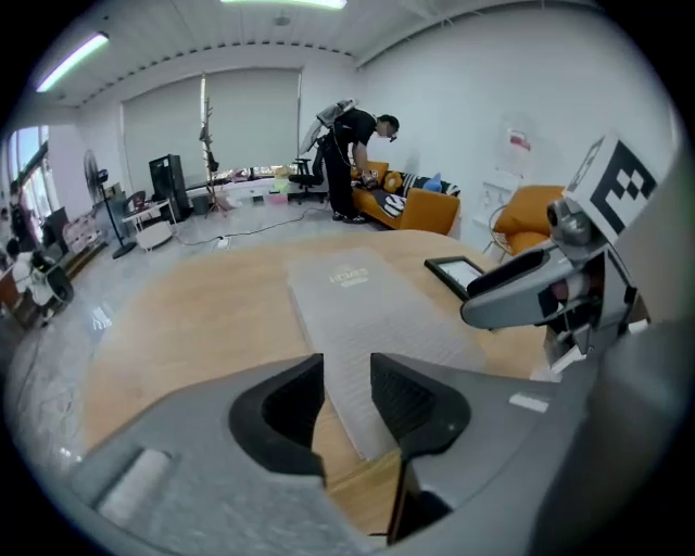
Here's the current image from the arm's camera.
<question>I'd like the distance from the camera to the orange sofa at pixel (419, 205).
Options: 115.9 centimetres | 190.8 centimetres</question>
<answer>115.9 centimetres</answer>
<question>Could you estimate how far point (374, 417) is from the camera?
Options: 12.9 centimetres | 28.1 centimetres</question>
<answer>12.9 centimetres</answer>
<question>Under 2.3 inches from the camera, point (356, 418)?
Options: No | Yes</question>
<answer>No</answer>
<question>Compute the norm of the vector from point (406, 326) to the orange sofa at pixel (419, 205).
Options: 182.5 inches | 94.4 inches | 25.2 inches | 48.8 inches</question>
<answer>48.8 inches</answer>
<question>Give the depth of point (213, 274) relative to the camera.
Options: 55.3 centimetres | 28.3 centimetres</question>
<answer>28.3 centimetres</answer>
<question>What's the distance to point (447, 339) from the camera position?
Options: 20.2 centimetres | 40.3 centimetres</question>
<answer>20.2 centimetres</answer>
